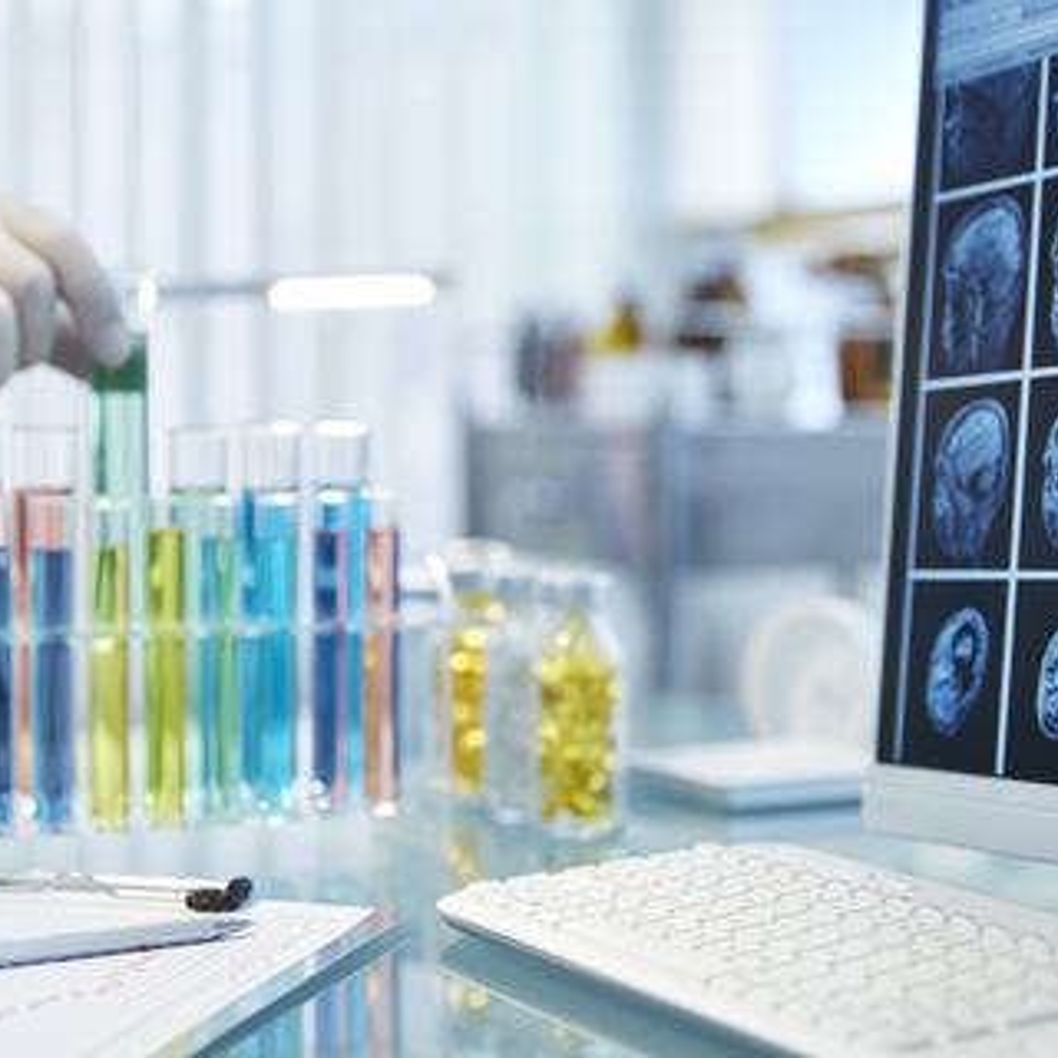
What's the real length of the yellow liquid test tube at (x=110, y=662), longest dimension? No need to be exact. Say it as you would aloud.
Twelve centimetres
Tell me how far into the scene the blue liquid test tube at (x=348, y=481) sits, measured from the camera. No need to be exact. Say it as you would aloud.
Eighty-three centimetres
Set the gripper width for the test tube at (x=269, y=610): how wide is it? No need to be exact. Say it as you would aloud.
Two centimetres
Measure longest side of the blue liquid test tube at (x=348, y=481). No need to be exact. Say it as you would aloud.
Fifteen centimetres
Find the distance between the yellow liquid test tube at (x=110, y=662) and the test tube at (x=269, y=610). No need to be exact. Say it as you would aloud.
Six centimetres
